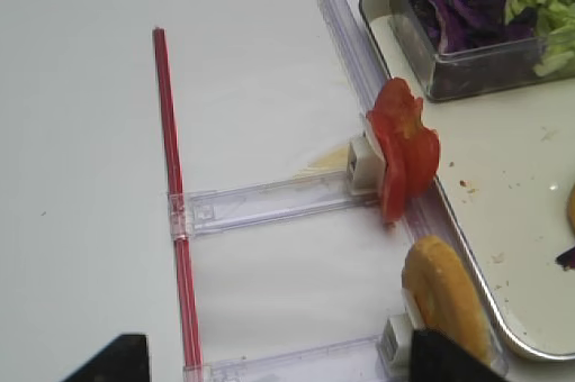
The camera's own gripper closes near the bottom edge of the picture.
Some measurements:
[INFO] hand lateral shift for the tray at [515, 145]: 18.5 cm right
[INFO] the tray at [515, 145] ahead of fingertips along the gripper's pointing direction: 31.7 cm
